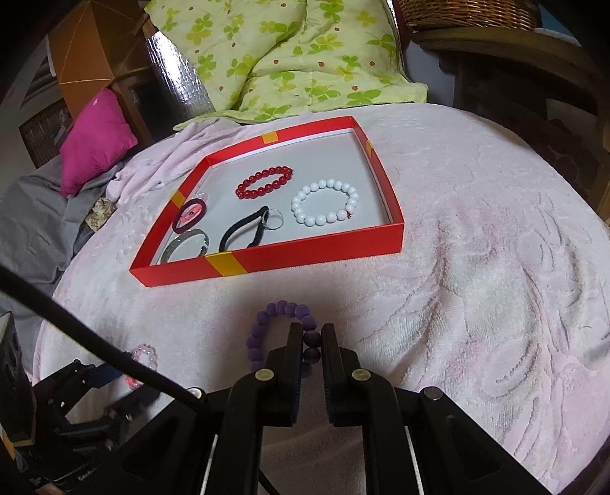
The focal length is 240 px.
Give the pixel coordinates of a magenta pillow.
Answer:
[95, 138]

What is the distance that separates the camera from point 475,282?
13.7 centimetres

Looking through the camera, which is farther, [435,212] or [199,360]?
[435,212]

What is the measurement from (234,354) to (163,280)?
0.397 ft

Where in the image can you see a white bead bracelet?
(324, 207)

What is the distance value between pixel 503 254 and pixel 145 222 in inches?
19.46

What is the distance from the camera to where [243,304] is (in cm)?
17.4

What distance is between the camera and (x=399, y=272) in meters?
0.16

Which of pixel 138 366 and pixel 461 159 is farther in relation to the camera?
pixel 461 159

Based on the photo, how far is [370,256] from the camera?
0.17m

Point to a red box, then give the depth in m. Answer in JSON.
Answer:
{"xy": [313, 249], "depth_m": 0.169}

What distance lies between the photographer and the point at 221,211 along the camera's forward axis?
0.26 metres

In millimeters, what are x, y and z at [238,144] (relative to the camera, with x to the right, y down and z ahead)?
(-123, -213, 350)

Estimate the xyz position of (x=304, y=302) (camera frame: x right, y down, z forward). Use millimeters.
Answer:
(-4, 24, 163)

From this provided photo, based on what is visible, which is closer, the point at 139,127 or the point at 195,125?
the point at 195,125

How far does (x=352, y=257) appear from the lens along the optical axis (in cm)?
17.5

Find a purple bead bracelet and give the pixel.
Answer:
[280,331]

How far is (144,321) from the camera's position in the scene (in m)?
0.19

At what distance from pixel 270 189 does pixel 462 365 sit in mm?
247

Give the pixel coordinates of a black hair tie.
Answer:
(246, 228)

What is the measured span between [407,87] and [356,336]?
66.7 centimetres

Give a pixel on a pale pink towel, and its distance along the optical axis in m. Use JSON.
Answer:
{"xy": [476, 286], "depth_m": 0.136}

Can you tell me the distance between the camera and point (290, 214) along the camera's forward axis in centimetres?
22.4
